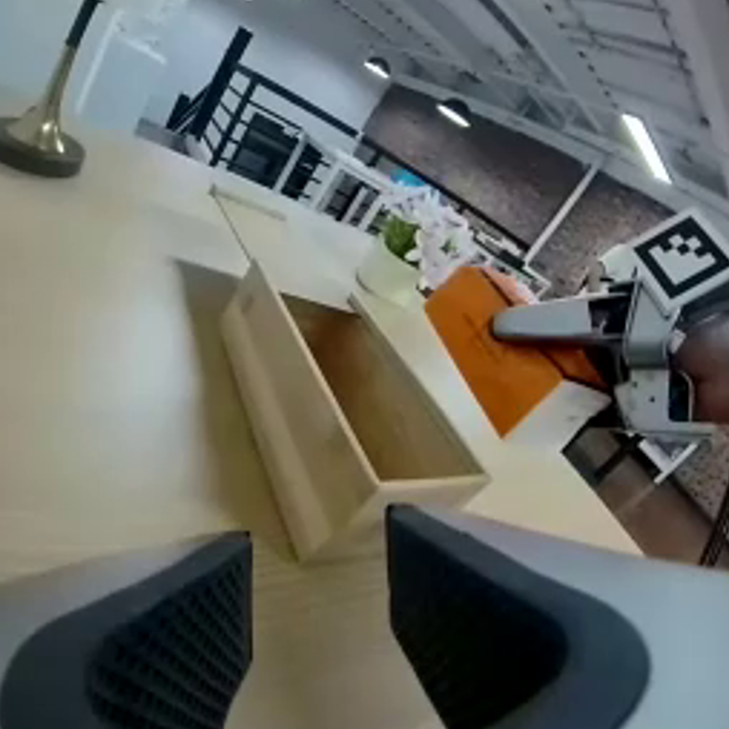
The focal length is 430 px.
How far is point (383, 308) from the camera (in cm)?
71.7
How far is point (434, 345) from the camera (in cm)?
70.2
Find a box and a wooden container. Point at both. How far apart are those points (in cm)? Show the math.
Box: at (535, 397), depth ~ 28.9 cm
Wooden container: at (351, 437), depth ~ 22.8 cm
Gap across the image ~ 13.9 cm
Depth gap = 28.9 - 22.8 = 6.1 cm
Total distance = sqrt(gap across the image**2 + depth gap**2) = sqrt(13.9**2 + 6.1**2) = 15.2 cm
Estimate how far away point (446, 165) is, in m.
5.253
